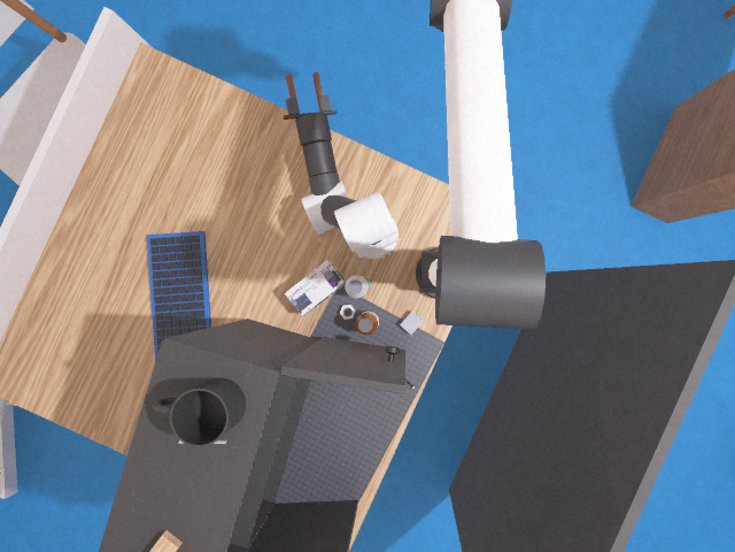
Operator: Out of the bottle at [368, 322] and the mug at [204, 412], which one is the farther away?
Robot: bottle
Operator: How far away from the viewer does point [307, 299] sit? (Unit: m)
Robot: 1.230
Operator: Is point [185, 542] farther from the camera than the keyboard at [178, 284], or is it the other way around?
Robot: keyboard at [178, 284]
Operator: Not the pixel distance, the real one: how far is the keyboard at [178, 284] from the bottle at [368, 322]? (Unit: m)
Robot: 0.459
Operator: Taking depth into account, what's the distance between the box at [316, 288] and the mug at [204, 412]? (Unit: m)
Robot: 0.430
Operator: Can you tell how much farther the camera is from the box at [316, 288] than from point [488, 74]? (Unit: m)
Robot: 0.614
